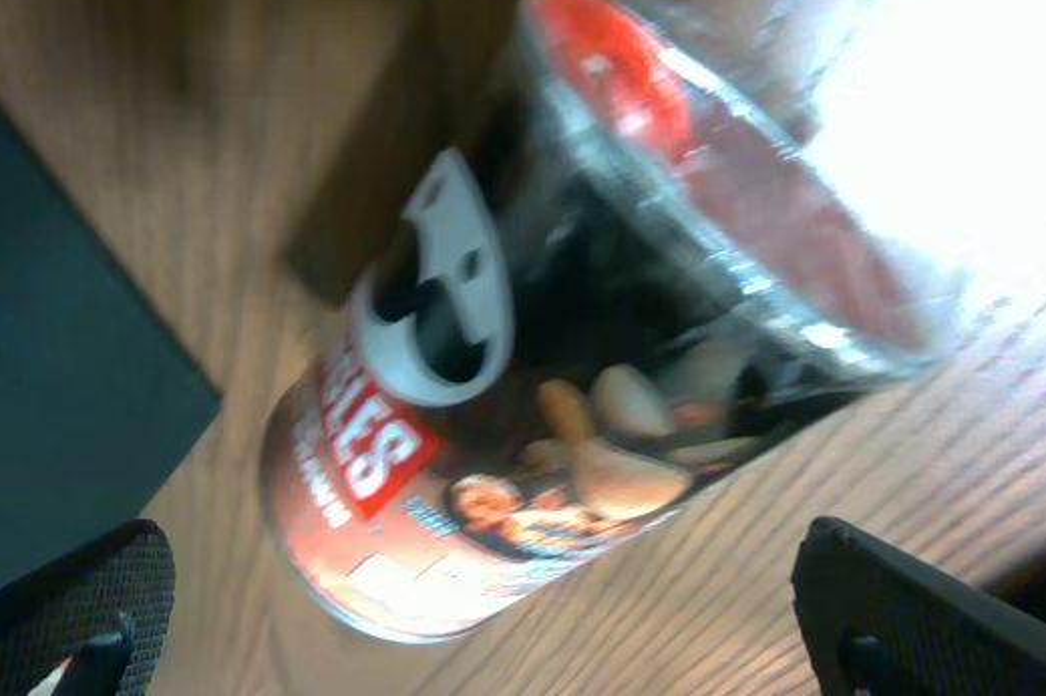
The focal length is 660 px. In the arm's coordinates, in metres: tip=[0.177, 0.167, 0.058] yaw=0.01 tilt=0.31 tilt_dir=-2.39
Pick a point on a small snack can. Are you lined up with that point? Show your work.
Small snack can: at (634, 302)
Where the gripper would land: (483, 534)
Gap right in the image ≈ 0.016 m
Gap up in the image ≈ 0.045 m
Image right, in the arm's axes = (cos(yaw), sin(yaw)) = (cos(0.01), sin(0.01)) = (1.000, 0.010)
Image up, in the arm's axes = (-sin(yaw), cos(yaw)) = (-0.010, 1.000)
Move = gap right · image right + gap up · image up = 0.016 · (1.000, 0.010) + 0.045 · (-0.010, 1.000) = (0.016, 0.045) m
New position = tip + move = (0.177, 0.167) + (0.016, 0.045) = (0.193, 0.212) m
Distance to move = √(0.016² + 0.045²) = 0.048 m
Lined up (within 0.02 m)? 0.048 ≥ 0.02, so no
